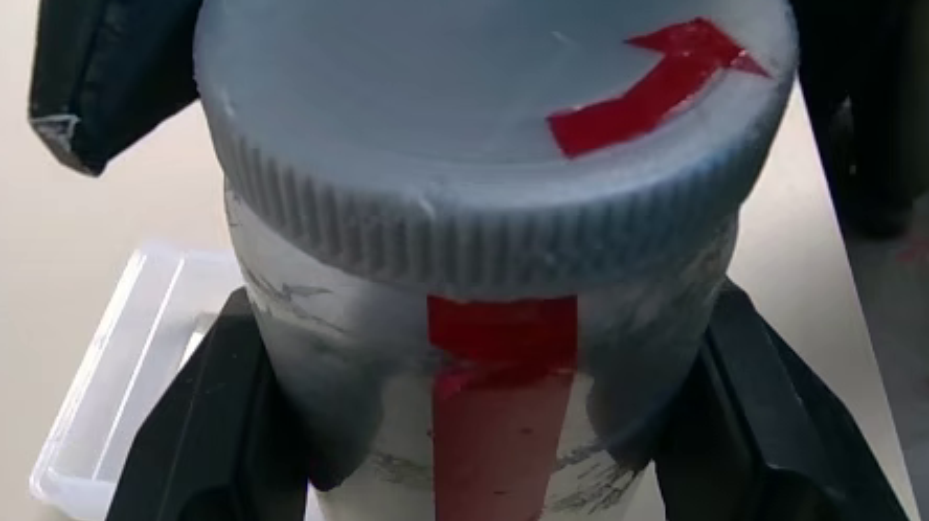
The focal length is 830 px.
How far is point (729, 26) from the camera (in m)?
0.071
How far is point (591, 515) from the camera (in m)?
0.102
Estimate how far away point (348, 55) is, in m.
0.072
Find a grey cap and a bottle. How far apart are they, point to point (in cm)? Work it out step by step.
Grey cap: at (473, 59), depth ≈ 7.1 cm
Bottle: at (494, 417), depth ≈ 8.0 cm
Offset across the image ≈ 3.3 cm
Depth offset = 8.0 - 7.1 = 0.9 cm
Straight-line distance = √(offset across the image² + depth offset²) = √(3.3² + 0.9²) = 3.4 cm
